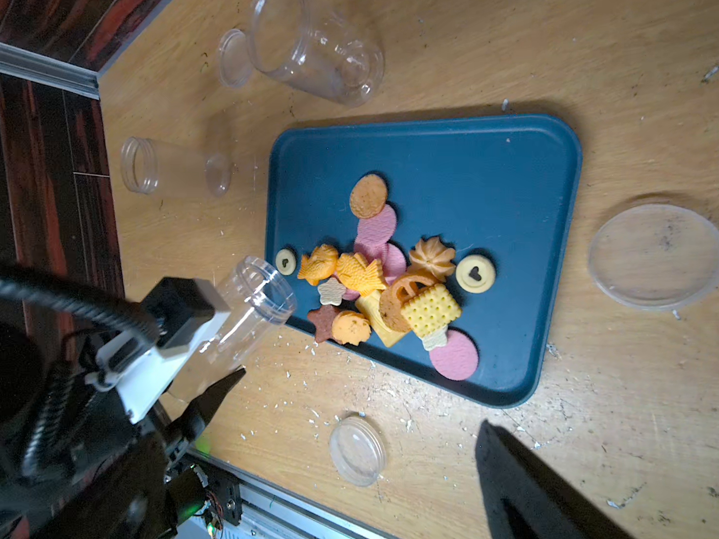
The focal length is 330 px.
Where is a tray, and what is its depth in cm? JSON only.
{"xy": [504, 171], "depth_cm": 26.3}
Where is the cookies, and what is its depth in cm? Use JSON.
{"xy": [380, 284], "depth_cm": 31.5}
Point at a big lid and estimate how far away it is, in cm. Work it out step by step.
Pixel: (656, 251)
Edge pixels: (652, 310), (664, 204)
Size in the image = √((664 - 652)² + (310 - 204)²) = 107 px
Real size ≈ 6.6 cm
Distance = focal length · real size / size in the image = 330 · 6.6 / 107 = 20.4 cm
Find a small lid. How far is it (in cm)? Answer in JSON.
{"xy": [355, 449], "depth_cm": 37.5}
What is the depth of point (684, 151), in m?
0.206
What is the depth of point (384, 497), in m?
0.362
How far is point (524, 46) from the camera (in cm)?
25.1
